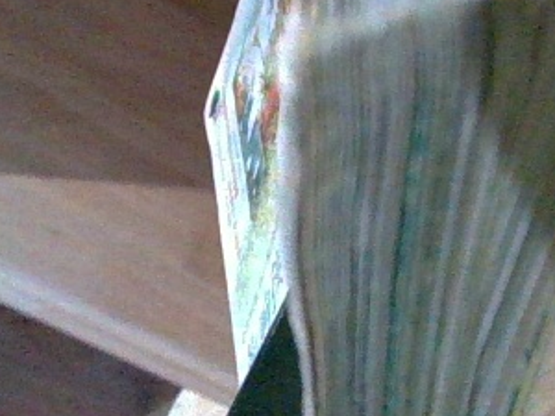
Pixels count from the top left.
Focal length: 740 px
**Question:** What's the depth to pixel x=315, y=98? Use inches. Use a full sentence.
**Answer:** Pixel x=315, y=98 sits 2.3 inches from the camera.

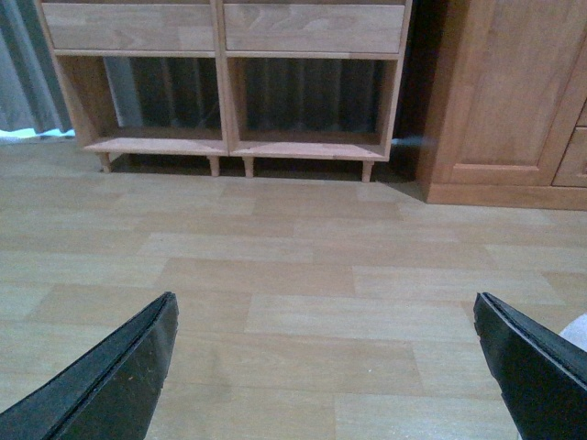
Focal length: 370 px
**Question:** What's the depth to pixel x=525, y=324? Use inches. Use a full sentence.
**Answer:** Pixel x=525, y=324 sits 3.3 inches from the camera.

